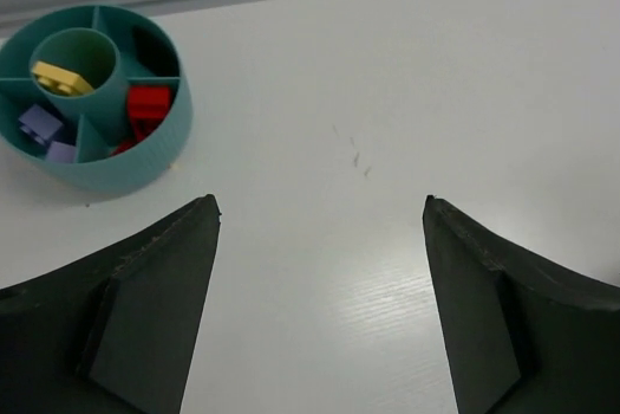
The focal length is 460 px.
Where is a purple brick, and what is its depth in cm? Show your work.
Location: (40, 124)
Endpoints: (31, 136), (48, 112)
Apparent size = sqrt((48 - 31)^2 + (136 - 112)^2) = 29 px
Actual size ≈ 2.5 cm
Distance = focal length * actual size / apparent size = 460 * 2.5 / 29 = 39.7 cm
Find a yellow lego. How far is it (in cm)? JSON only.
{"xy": [60, 81], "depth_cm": 33.7}
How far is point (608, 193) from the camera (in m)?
0.504
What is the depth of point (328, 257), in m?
0.434
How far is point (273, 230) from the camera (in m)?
0.437
